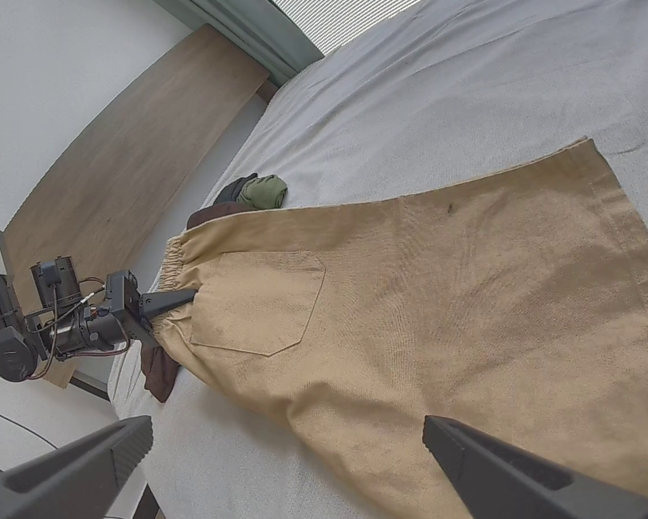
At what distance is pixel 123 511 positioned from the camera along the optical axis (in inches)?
29.04

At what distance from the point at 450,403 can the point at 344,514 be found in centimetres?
11.0

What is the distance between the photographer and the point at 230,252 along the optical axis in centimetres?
34.4

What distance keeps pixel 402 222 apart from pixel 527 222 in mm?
106

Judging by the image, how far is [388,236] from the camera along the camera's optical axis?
0.27 meters

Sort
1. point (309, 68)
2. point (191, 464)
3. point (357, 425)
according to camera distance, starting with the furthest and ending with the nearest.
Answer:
point (309, 68)
point (191, 464)
point (357, 425)

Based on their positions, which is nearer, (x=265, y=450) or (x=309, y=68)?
(x=265, y=450)

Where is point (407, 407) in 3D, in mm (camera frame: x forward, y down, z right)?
(183, 97, 58)

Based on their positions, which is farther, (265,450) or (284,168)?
(284,168)

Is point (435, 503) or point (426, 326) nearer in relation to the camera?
point (435, 503)

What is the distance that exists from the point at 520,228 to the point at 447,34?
509mm

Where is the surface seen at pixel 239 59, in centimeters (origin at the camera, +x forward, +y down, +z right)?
(116.1, -91.1, -35.9)

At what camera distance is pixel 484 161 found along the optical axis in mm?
273

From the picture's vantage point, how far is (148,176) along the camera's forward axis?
34.28 inches

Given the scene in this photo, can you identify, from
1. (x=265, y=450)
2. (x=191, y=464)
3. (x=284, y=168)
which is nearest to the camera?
(x=265, y=450)

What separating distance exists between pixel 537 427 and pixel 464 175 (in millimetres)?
230

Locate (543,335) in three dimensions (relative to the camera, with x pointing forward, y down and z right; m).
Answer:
(0.160, 0.045, 0.137)

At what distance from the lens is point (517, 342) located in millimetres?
168

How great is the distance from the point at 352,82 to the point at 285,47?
70.2cm

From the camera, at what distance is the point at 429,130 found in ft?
1.18

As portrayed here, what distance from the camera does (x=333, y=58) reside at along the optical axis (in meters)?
0.99

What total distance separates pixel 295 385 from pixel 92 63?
51.37 inches

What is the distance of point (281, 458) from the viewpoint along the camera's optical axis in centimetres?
23.1
